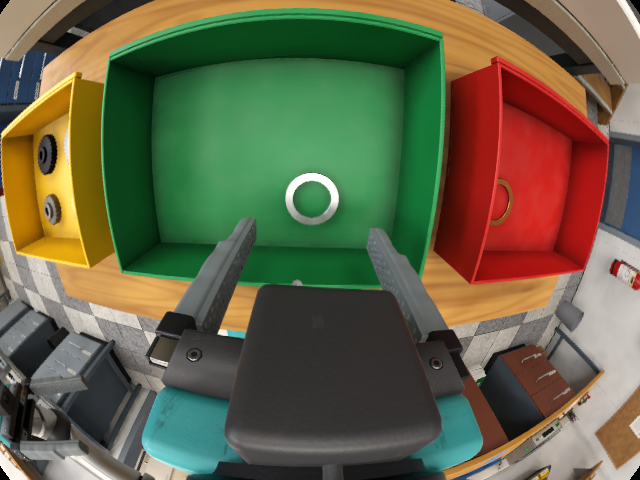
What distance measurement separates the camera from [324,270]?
21.8 cm

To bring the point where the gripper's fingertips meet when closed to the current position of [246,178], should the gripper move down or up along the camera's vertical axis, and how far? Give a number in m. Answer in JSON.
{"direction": "up", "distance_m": 0.061}

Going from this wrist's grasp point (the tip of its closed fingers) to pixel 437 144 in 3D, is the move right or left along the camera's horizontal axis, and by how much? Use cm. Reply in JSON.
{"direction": "right", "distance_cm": 9.7}

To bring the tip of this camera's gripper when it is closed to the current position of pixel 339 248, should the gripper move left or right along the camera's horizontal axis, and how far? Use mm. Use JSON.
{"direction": "right", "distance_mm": 28}

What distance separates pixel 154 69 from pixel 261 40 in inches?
5.14

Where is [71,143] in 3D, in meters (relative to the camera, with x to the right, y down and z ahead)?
(-0.263, -0.102, 0.133)

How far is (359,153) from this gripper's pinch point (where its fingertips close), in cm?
12.0

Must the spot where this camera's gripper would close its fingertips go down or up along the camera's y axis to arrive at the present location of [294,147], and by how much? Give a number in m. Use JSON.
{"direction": "up", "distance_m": 0.091}

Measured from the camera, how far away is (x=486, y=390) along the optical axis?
4.692ft

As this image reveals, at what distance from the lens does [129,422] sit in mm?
1148

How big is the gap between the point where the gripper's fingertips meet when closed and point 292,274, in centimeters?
5.7

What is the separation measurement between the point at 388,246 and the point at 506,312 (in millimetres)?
399

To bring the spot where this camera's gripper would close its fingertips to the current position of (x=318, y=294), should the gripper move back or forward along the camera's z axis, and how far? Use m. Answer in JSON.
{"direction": "back", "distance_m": 0.120}

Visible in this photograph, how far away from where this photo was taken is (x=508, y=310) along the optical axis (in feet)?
1.116

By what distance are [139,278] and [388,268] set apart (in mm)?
357

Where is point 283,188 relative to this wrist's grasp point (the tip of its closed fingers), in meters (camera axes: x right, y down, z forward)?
(-0.034, -0.050, 0.078)

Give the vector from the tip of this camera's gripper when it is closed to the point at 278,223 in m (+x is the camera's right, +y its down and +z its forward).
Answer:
(-0.041, -0.013, 0.092)

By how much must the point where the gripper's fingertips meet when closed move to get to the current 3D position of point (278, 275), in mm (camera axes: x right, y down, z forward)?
(-32, 36, 37)

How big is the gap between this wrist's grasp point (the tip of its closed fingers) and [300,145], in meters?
0.113

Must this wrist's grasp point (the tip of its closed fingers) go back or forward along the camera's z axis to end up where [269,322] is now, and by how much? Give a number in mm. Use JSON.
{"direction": "back", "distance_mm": 129}
